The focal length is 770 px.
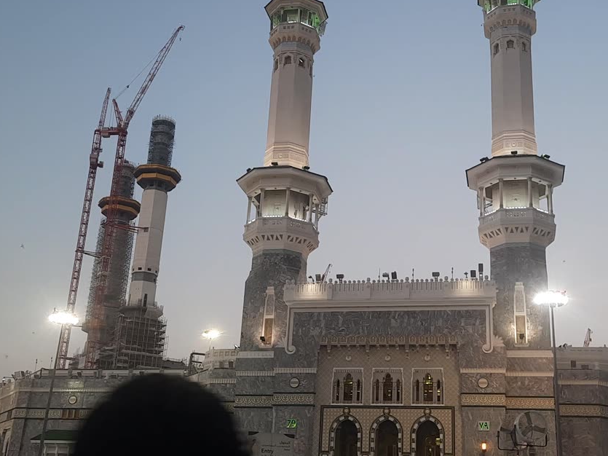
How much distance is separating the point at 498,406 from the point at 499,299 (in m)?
9.15

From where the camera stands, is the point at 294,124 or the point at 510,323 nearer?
the point at 510,323

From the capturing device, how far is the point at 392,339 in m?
49.6

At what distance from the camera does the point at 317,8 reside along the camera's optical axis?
6674 cm

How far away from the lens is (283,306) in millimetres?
56401

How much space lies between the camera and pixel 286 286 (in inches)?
2123

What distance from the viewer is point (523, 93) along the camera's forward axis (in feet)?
198

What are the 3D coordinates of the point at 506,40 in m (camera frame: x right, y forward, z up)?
(16.29, 61.53, 15.09)

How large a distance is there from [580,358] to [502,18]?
91.1 feet

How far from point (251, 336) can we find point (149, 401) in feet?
182

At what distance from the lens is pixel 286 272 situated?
58213 mm

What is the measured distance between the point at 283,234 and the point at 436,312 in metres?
14.1

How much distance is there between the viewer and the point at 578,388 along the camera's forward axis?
49584 millimetres

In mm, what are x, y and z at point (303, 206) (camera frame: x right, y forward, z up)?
(-39, 61406, 1697)

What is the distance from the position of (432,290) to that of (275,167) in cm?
1675

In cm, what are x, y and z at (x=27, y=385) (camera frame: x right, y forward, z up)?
(-2182, 6268, -1247)

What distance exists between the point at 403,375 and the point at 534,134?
2328 centimetres

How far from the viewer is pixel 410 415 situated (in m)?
47.8

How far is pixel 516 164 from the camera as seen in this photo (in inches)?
2210

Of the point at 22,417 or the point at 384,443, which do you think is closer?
the point at 384,443

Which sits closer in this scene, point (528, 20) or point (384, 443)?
point (384, 443)
